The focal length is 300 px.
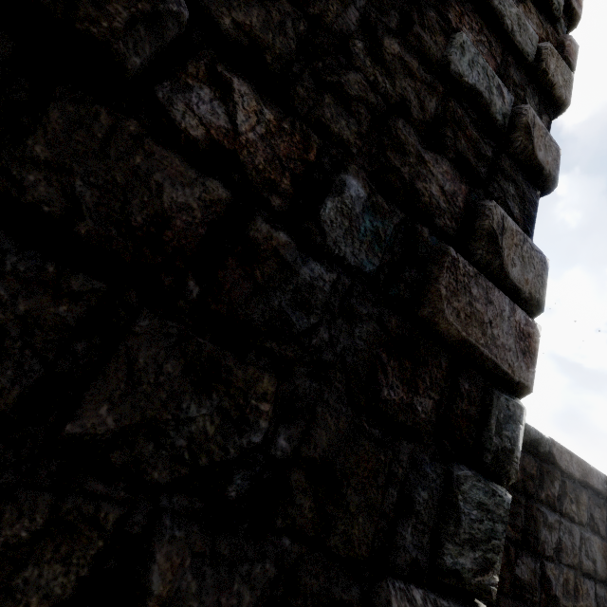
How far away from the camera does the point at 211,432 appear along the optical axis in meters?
0.78

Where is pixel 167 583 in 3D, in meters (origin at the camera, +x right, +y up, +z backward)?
(-0.31, -0.64, -0.69)

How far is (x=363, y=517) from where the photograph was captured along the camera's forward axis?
932 mm

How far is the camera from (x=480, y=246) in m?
1.33

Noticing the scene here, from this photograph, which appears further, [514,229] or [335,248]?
[514,229]

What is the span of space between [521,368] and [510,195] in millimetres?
946

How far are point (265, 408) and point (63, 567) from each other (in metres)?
0.51

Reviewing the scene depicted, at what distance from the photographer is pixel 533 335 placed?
143 cm

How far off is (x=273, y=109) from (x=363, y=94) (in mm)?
465

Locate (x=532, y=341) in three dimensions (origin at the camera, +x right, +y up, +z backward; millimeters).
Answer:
(1066, -179, -1413)

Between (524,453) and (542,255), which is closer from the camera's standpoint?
(542,255)

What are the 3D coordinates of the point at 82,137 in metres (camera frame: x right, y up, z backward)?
(-0.56, 0.42, -0.77)

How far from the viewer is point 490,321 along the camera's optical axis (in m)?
1.29

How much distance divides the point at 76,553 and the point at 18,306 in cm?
53

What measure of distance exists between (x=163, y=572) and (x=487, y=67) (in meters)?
2.57

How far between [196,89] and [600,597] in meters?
5.60

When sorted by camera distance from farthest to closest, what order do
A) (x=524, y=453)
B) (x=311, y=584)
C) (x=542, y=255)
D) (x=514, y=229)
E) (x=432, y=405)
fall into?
(x=524, y=453) → (x=542, y=255) → (x=514, y=229) → (x=432, y=405) → (x=311, y=584)

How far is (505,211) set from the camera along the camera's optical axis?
160cm

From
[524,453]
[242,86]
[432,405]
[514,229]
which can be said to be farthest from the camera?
[524,453]

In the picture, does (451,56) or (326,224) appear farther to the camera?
(451,56)

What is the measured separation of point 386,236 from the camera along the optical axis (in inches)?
46.6

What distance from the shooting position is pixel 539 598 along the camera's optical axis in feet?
9.16

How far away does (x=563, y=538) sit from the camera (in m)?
3.10
